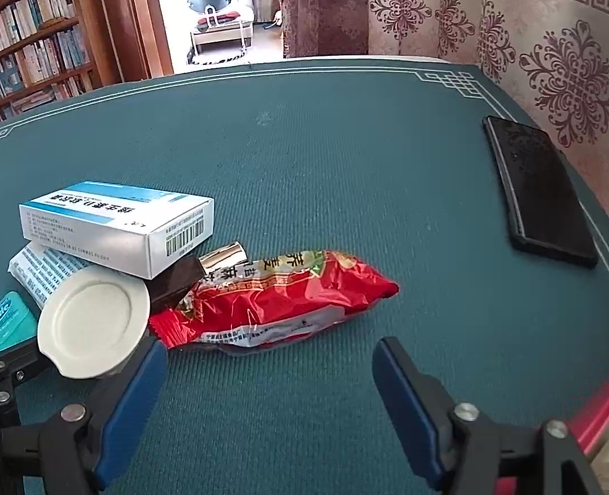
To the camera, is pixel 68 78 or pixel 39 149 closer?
pixel 39 149

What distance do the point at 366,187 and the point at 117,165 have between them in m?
0.203

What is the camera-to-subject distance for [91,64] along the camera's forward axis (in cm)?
117.8

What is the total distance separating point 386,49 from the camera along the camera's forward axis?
54.5 centimetres

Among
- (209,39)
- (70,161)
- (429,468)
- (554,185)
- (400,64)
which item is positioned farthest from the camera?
(209,39)

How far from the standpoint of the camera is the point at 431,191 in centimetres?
22.6

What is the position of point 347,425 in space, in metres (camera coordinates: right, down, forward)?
(0.019, 0.074, 0.132)

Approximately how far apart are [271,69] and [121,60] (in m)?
1.466

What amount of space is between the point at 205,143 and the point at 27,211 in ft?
0.508

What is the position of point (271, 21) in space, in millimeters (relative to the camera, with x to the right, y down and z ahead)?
(-357, -2900, 3761)

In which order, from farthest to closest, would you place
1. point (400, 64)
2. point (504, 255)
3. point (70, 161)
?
point (400, 64) → point (70, 161) → point (504, 255)

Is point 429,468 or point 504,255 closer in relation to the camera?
point 429,468

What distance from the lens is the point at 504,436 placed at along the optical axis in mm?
69

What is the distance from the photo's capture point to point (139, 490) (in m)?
0.108

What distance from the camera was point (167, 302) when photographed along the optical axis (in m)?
0.154

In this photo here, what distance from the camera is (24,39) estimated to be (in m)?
0.983

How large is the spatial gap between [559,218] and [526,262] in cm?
5.4

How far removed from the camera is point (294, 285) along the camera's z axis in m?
0.152

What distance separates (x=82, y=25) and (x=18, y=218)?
1.430 meters

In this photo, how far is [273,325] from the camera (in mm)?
146

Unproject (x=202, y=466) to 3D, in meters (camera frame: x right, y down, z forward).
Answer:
(-0.040, 0.091, 0.119)

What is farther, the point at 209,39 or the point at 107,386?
the point at 209,39

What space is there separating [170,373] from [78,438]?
8.9 cm
